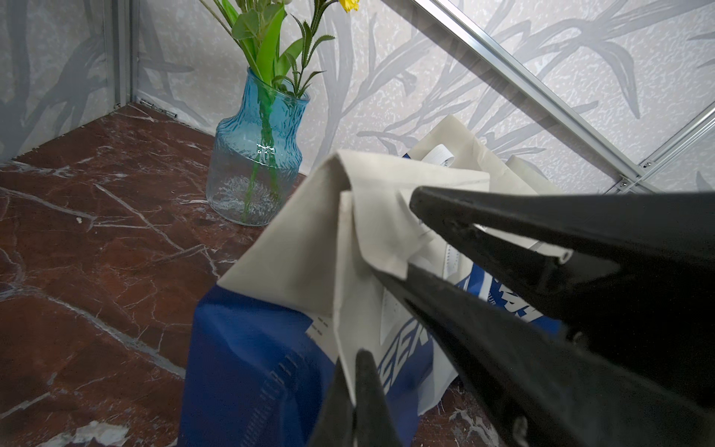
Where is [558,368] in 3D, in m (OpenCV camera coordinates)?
(0.043, 0.029, 0.053)

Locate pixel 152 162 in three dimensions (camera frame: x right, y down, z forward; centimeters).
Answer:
(-31.6, -8.7, 39.0)

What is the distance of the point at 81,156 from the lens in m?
0.34

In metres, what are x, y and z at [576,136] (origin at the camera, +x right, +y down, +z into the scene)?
(0.534, -0.196, 0.604)

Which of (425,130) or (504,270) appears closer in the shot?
(504,270)

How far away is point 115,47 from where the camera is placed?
42.4 centimetres

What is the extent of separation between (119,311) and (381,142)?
53.8cm

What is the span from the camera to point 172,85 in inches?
19.36

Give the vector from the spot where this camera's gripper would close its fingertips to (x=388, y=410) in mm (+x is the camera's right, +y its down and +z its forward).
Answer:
(9, -4, -29)

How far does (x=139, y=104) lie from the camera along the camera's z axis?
47.8cm

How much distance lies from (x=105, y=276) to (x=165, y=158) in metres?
0.22

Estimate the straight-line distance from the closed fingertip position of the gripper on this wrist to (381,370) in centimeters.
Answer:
1.6

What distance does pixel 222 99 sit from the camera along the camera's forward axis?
0.52m

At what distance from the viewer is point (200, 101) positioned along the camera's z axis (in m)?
0.51

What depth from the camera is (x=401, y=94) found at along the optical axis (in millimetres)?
551

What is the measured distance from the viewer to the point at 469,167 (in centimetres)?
31.4

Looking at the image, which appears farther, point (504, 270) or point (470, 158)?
point (470, 158)

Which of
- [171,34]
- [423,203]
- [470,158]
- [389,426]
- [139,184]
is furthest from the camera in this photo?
[171,34]

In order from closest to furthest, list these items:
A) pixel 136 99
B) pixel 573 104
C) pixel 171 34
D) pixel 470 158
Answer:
pixel 470 158 < pixel 171 34 < pixel 136 99 < pixel 573 104

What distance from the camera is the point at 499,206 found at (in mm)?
76

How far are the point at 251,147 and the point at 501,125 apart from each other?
0.58 m

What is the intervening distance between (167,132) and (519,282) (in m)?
0.57

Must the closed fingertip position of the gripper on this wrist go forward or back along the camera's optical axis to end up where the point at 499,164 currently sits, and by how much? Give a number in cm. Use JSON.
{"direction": "forward", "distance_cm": 19.9}

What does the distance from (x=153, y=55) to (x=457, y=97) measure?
0.61 meters

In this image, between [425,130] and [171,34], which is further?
[425,130]

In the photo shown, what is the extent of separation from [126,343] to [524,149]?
832 mm

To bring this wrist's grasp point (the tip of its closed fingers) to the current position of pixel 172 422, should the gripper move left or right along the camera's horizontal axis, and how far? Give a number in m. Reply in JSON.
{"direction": "left", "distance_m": 0.152}
